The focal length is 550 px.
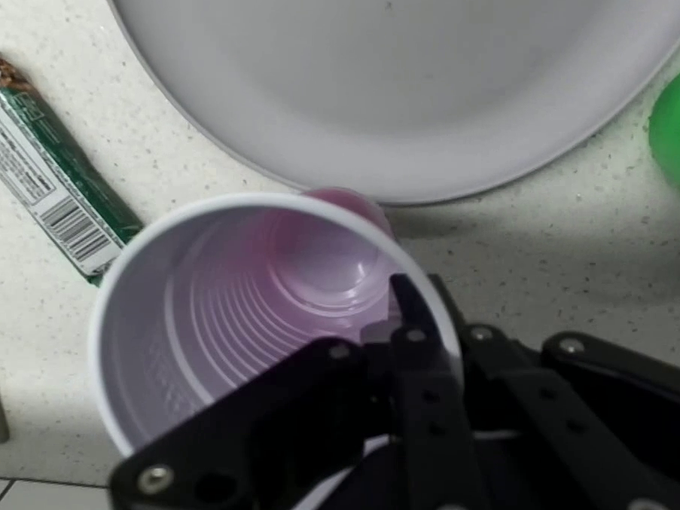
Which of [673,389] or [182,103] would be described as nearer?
[673,389]

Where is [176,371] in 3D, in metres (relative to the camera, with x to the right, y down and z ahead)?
(-0.053, 0.037, 0.174)

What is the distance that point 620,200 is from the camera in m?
0.278

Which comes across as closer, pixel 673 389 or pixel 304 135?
pixel 673 389

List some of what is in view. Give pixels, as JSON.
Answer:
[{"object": "pink cup", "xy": [236, 304]}]

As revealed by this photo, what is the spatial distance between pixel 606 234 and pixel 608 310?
4.5 centimetres

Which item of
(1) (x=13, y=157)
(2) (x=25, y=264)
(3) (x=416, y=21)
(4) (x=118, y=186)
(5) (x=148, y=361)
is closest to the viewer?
(5) (x=148, y=361)

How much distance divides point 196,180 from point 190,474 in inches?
8.90

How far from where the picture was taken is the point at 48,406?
1.210 feet

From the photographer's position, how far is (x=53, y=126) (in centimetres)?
27.2

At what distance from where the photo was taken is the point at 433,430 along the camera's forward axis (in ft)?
0.289

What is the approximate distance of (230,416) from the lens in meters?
0.099

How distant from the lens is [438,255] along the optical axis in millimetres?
298

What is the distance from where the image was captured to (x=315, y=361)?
0.116 m

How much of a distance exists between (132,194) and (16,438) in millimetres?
219

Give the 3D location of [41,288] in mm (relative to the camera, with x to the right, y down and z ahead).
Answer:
(-183, 21, 329)

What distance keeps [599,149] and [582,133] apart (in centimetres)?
2.5

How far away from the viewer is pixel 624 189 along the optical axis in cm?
27.5
